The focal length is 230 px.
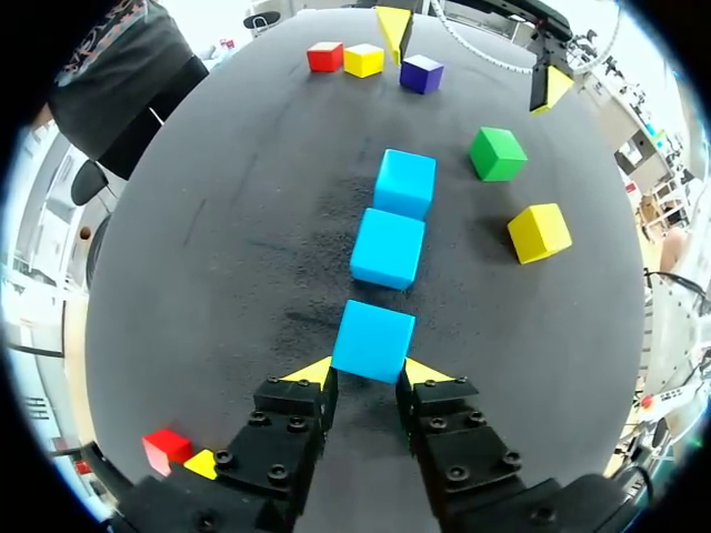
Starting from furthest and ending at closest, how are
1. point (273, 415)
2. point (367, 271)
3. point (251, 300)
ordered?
point (251, 300) → point (367, 271) → point (273, 415)

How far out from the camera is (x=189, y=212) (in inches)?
5.71

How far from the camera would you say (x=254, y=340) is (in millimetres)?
125

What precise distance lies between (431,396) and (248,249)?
0.13 meters

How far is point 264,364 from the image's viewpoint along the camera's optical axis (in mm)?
121

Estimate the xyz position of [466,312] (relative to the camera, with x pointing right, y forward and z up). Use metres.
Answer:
(0.059, 0.130, -0.025)

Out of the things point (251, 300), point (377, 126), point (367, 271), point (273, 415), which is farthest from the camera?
point (377, 126)

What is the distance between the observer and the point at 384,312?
3.97 inches

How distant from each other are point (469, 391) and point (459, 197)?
0.13 meters

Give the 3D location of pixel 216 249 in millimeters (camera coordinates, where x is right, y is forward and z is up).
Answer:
(-104, 138, 15)

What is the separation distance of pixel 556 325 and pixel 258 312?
0.20 meters

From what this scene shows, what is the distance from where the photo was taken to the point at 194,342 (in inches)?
4.82

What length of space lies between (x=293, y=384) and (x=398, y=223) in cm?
8.4

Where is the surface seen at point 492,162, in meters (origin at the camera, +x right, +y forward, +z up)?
(0.086, 0.130, 0.074)

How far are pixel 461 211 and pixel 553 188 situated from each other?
11.5 cm

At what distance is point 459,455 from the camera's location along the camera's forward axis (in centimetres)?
4.3

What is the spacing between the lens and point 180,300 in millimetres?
129

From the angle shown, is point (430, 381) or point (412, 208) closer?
point (430, 381)

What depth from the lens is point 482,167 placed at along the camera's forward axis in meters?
0.14

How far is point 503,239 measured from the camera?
14.1 centimetres

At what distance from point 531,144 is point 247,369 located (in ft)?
1.01

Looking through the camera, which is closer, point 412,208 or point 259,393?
point 259,393

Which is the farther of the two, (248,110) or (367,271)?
(248,110)
